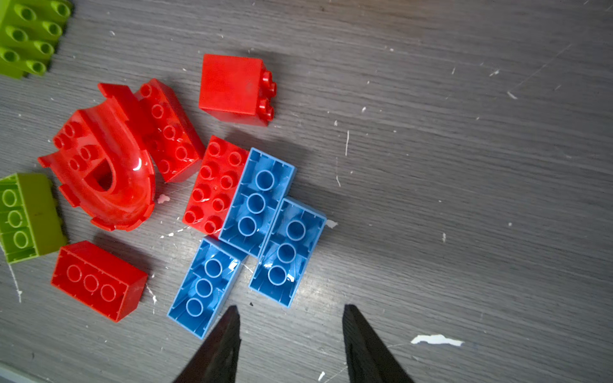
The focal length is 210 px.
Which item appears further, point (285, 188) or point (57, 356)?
point (57, 356)

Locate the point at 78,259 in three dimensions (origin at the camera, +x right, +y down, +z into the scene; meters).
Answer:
(-0.176, 0.051, 0.173)

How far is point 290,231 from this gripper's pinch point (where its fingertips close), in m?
0.051

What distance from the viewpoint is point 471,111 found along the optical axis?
0.142 meters

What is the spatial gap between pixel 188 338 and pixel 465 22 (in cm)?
30.2

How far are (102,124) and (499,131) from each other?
0.262 metres

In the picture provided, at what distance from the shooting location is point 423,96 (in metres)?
0.145

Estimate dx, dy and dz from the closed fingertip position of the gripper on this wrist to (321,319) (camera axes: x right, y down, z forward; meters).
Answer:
(0.018, 0.040, 0.070)

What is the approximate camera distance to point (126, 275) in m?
0.169

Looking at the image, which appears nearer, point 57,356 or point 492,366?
point 492,366

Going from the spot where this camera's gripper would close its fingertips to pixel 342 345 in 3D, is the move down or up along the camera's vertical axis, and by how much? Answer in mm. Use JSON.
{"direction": "down", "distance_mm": 58}

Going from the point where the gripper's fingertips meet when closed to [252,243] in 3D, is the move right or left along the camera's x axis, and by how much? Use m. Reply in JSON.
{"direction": "left", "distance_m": 0.032}

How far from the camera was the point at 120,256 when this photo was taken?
0.616 feet

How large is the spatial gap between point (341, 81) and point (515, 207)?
0.140 meters

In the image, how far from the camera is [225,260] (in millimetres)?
156

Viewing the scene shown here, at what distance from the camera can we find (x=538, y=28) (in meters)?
0.135

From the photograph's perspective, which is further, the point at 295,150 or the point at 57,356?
the point at 57,356

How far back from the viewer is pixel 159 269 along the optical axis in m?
0.183

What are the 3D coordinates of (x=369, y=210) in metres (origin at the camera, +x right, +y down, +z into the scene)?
(0.052, 0.012, 0.155)

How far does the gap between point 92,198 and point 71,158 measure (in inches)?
1.39

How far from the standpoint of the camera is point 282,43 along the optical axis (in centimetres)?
15.6

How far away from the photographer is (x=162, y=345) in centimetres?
18.7

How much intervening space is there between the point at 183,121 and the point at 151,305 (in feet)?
0.490

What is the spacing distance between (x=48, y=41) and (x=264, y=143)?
0.195 metres

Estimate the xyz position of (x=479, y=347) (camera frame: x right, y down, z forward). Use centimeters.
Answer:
(12.7, 10.1, 14.9)
